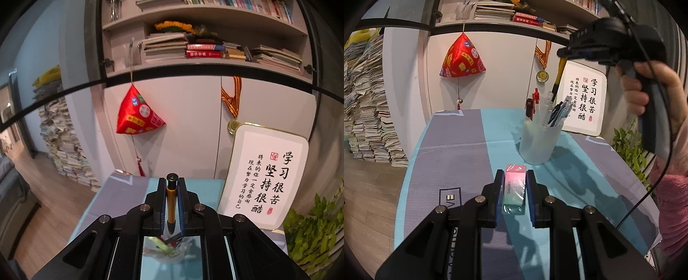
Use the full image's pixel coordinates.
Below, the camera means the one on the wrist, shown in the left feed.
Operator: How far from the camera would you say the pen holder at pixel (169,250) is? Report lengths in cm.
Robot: 17.0 centimetres
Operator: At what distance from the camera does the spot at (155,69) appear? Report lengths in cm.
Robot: 46.4 centimetres
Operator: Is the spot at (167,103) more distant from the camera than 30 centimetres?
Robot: Yes
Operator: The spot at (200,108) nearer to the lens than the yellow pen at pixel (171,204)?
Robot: No
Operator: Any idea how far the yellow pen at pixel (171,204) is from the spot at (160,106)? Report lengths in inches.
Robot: 18.1 inches
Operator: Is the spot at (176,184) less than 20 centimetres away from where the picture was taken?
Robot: Yes
